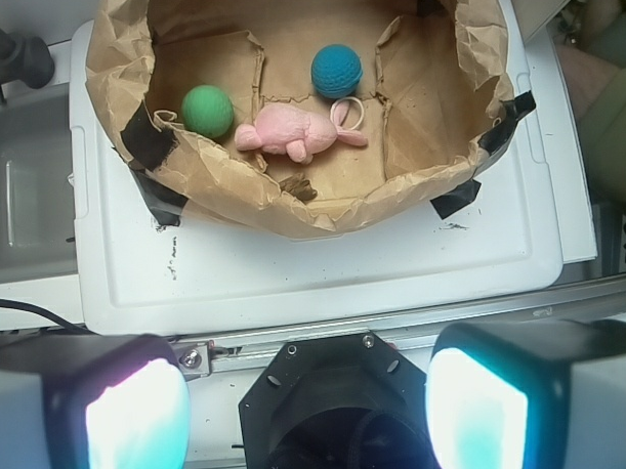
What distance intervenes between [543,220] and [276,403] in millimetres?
268

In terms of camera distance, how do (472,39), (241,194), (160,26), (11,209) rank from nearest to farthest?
(241,194)
(472,39)
(160,26)
(11,209)

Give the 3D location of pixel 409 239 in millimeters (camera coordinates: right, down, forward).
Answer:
(80, 4, 285)

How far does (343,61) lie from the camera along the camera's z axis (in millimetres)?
258

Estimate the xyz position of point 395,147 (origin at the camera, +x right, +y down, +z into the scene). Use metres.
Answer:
(0.069, -0.072, 0.282)

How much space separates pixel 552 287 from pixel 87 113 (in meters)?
0.435

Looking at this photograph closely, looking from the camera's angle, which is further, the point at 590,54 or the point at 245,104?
the point at 590,54

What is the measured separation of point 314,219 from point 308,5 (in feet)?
0.790

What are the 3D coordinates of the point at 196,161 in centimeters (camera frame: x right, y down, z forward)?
(-5.8, -3.7, 16.6)

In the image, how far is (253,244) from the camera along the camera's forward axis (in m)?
0.282

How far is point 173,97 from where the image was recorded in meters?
0.286

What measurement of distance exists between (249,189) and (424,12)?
250 millimetres

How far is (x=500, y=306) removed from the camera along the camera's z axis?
0.918 feet

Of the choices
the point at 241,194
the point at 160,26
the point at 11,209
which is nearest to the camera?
the point at 241,194

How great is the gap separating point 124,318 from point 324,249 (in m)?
0.181

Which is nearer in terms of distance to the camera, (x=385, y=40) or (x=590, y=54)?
(x=385, y=40)

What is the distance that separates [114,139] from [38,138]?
0.236 meters

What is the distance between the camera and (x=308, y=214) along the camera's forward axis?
0.153 m

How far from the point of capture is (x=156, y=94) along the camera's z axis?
0.283 metres

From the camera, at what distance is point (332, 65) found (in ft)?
0.848

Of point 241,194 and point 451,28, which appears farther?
point 451,28

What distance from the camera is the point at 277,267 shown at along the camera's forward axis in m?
0.281

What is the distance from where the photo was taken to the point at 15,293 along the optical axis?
286 mm
